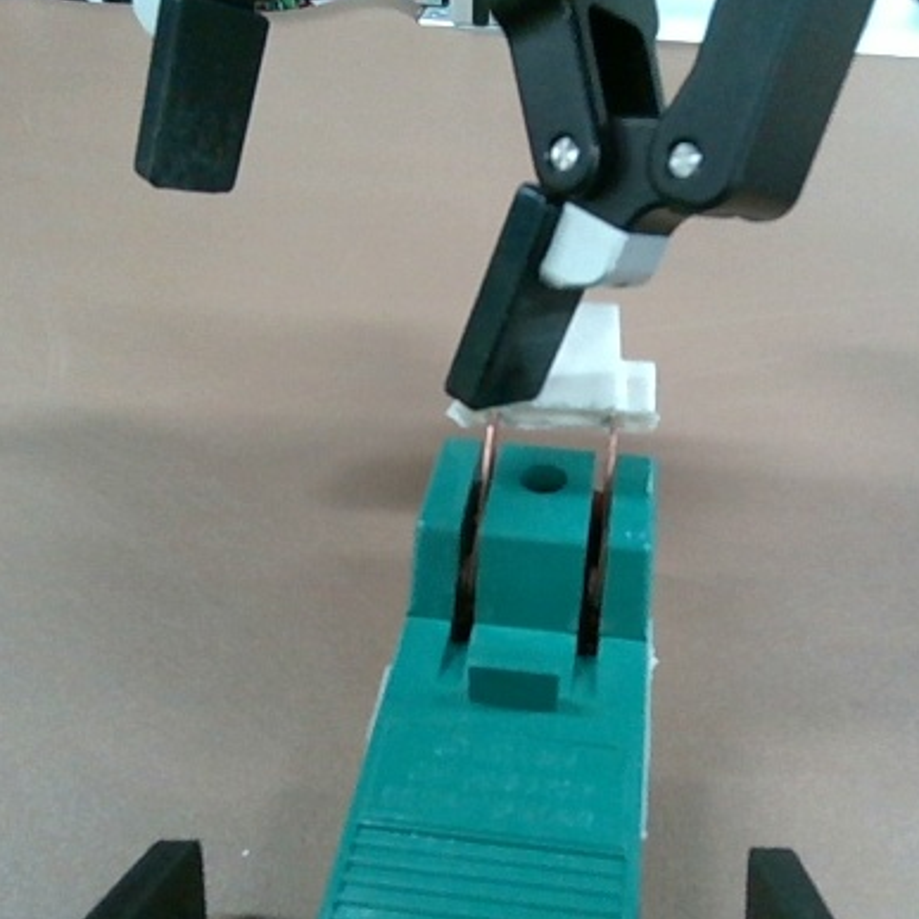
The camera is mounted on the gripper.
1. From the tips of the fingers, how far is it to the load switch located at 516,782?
roughly 4.2 cm
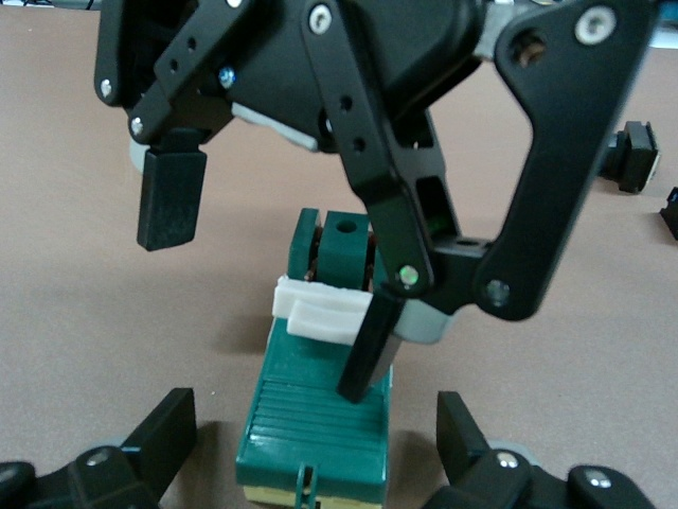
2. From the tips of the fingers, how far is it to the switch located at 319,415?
roughly 4.5 cm
